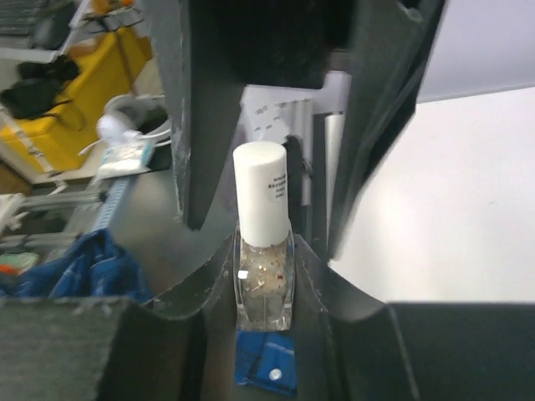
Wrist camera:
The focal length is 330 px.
[request] In this picture, how far from the camera is the small whitish glitter polish bottle (centimetres)? Tell me briefly.
[reply] Close to 11.1 cm.
[request] Before I go further, how long is the white cylindrical cap (centimetres)? Tell me briefly.
[reply] 3.5 cm, roughly.
[request] Would you say the white cylindrical cap is wider than 3 cm? Reply YES or NO.
[reply] NO
[request] The white cylindrical cap @ (x=259, y=160) from the small whitish glitter polish bottle @ (x=264, y=262), distance (centimetres)? Answer in a sentence.
[reply] That's roughly 3.6 cm.
